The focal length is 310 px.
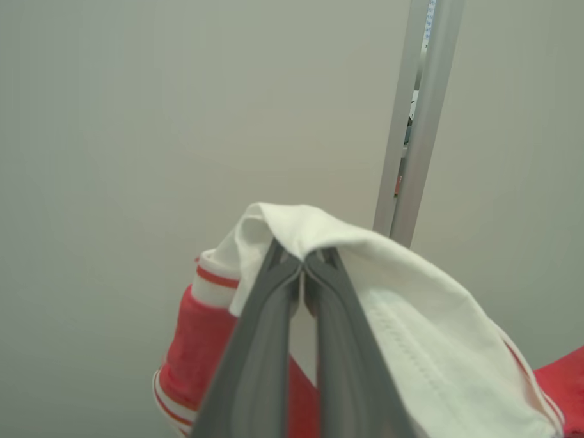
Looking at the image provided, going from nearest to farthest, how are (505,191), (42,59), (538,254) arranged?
1. (42,59)
2. (505,191)
3. (538,254)

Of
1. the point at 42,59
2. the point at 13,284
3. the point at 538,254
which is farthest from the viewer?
the point at 538,254

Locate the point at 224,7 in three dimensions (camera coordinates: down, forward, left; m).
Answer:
(-0.274, 0.384, 0.088)

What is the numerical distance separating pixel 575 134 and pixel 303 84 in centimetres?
49.7

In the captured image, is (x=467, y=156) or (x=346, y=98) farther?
(x=467, y=156)

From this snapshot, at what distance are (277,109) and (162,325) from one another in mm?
404

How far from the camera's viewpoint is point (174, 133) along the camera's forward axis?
1.400 feet

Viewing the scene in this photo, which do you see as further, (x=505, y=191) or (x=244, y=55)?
(x=505, y=191)

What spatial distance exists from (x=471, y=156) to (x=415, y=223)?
5.68 inches

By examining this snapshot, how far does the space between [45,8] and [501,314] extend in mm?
912

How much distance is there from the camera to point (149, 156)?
431 mm

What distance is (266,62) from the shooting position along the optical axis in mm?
416

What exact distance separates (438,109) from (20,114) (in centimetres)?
59.9

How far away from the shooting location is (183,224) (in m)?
0.473

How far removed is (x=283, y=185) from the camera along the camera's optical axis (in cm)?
48.1

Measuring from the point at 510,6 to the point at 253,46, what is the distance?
0.395 meters

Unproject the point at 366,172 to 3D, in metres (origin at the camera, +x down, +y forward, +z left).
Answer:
(-0.075, 0.498, -0.119)

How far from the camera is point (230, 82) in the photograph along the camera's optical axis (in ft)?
1.368

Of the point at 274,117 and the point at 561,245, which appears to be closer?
the point at 274,117

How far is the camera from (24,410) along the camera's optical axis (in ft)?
1.776

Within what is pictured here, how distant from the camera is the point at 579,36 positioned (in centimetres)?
47.4

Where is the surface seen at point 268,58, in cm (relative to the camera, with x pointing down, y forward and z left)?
(-22.1, 41.5, 3.3)

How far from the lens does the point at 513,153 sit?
1.730 ft
